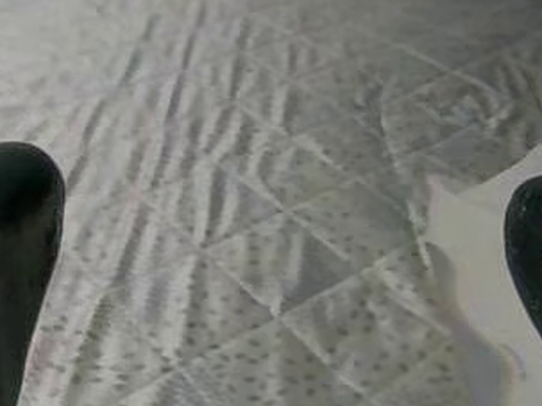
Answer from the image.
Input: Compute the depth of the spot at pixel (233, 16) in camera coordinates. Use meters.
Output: It's roughly 1.008 meters from the lens.
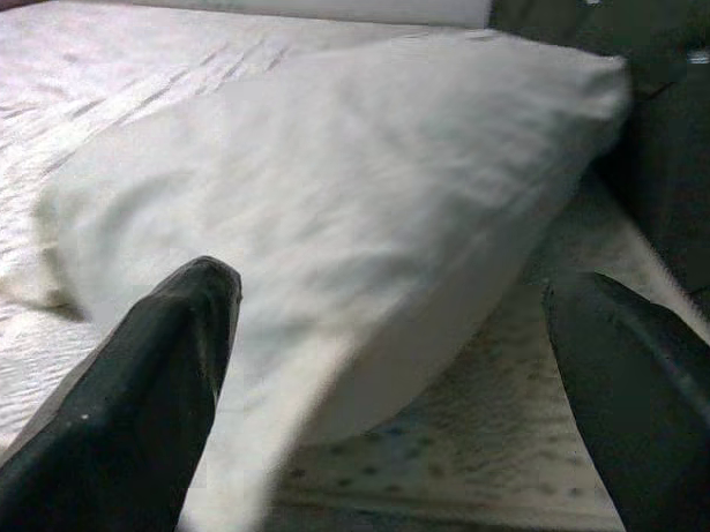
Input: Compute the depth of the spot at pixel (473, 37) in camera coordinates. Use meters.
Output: It's roughly 0.465 meters from the lens.
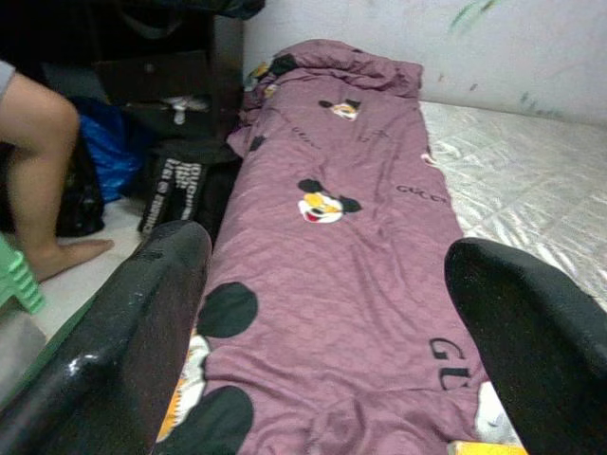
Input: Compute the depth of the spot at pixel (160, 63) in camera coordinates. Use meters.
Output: It's roughly 0.926 meters from the lens.
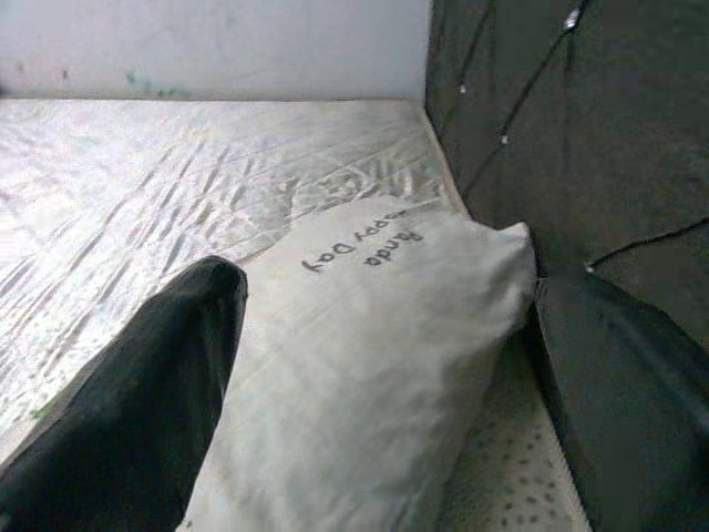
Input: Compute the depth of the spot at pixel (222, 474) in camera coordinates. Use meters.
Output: It's roughly 0.284 meters from the lens.
